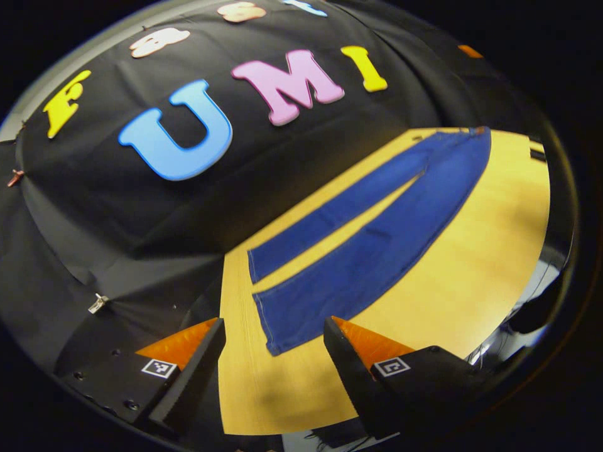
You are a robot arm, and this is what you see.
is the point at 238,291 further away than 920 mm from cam no
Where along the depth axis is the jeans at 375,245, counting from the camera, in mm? Its depth is about 386 mm.
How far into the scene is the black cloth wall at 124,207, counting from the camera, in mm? That's 439 mm.
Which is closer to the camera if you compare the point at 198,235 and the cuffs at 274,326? The cuffs at 274,326, I think.
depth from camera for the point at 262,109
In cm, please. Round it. Looks like 55 cm.
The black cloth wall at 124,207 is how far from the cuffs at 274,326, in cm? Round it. The distance is about 58 cm.
